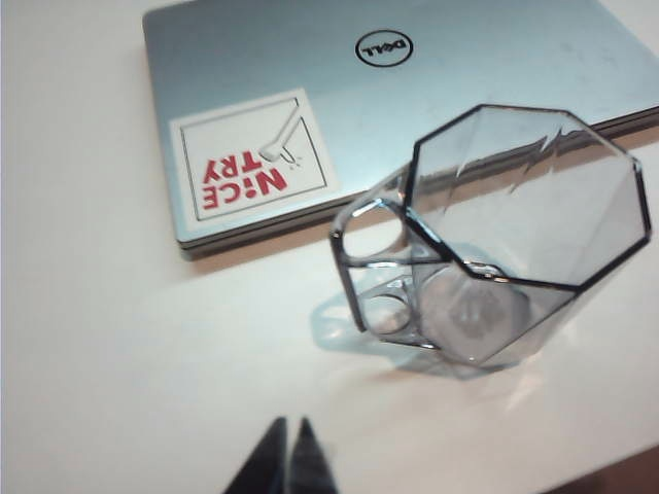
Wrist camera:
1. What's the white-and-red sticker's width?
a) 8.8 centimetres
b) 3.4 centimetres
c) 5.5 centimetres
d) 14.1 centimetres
a
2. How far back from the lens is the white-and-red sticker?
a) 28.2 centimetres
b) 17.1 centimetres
a
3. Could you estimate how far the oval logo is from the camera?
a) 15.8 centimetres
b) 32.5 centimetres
b
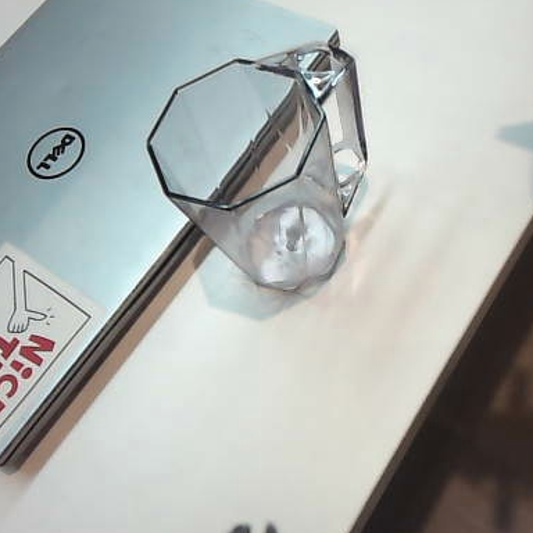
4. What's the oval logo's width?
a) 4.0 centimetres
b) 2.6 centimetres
a
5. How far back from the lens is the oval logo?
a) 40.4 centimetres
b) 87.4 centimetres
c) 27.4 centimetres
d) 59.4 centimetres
a
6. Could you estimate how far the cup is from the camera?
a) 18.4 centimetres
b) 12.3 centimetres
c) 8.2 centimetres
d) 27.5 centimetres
d
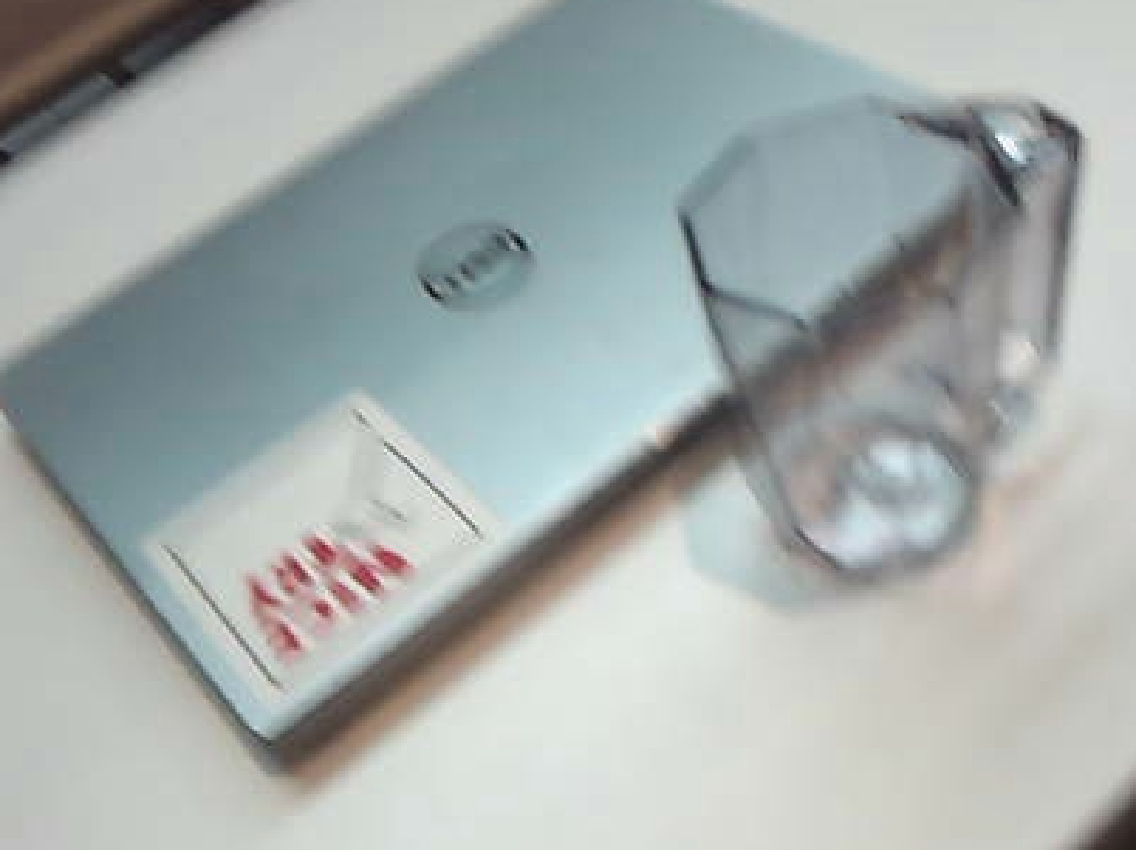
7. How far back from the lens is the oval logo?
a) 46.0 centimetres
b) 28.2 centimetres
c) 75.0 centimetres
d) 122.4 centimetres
a
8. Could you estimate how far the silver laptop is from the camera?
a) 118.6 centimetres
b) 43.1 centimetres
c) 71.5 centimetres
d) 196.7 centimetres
b
